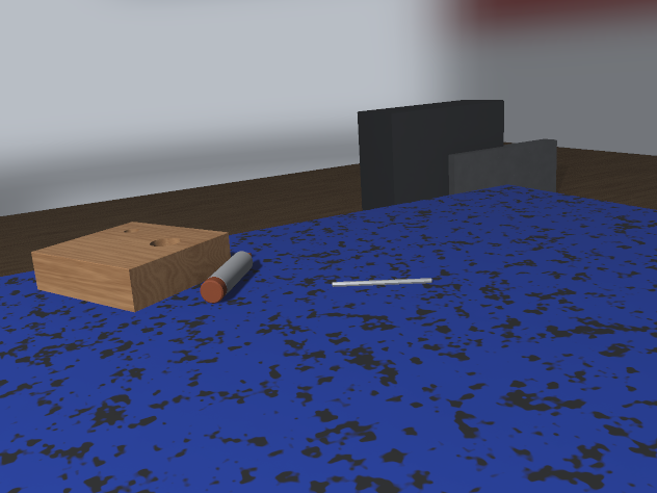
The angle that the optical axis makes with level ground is 16 degrees.
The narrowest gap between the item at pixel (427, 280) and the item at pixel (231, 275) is 7.3 centimetres.
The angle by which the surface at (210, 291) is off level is 90 degrees.
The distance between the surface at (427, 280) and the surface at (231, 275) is 14.7 centimetres.
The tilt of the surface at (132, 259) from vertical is 90 degrees.
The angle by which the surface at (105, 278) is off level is 90 degrees.
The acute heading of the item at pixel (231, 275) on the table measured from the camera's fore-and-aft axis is 11 degrees.
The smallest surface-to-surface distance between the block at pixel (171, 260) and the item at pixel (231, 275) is 0.6 centimetres.
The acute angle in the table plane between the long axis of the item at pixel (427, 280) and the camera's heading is 87 degrees.
